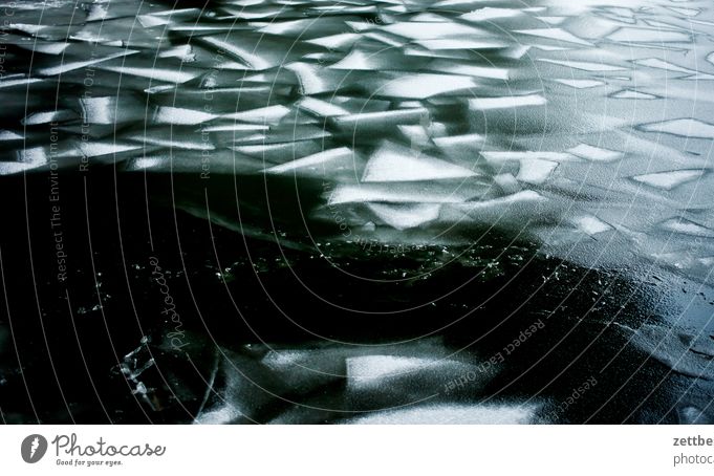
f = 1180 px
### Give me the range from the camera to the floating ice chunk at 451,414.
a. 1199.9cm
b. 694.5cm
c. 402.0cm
c.

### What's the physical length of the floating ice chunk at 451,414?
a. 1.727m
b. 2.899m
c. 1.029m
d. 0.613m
d.

